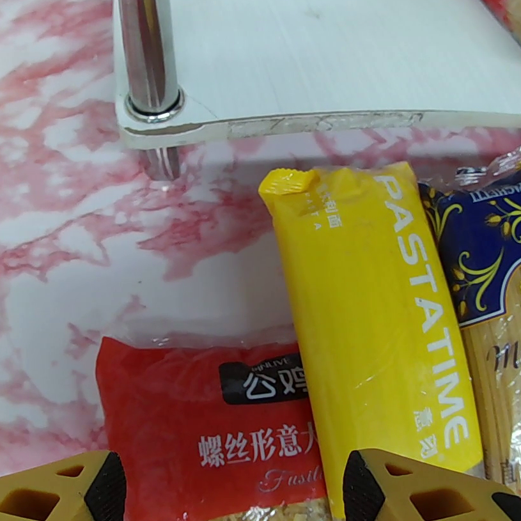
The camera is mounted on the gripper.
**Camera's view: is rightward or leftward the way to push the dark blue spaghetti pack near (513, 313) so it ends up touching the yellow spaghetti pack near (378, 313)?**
Leftward.

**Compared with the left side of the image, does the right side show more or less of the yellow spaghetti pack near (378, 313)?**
More.

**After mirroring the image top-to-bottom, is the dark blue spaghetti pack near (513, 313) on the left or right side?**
Right.

